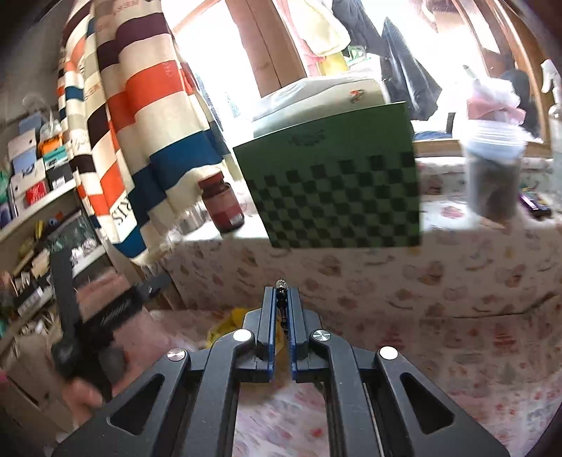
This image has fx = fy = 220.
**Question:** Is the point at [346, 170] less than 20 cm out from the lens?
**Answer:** yes

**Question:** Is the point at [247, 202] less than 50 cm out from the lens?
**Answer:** yes

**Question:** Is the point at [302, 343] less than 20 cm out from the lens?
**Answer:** yes

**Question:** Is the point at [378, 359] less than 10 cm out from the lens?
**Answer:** yes

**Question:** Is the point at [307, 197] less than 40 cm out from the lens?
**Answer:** yes

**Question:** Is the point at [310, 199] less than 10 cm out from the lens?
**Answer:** no

